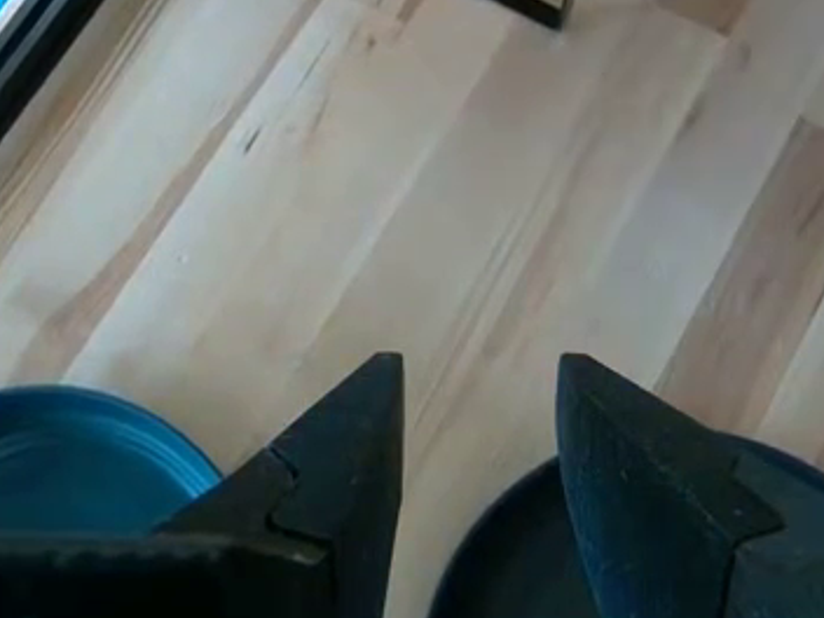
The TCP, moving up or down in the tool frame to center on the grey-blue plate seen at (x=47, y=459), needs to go 133 millimetres down.
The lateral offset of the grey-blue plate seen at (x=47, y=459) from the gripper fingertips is 167 millimetres left.
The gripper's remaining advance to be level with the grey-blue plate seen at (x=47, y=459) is 171 millimetres.
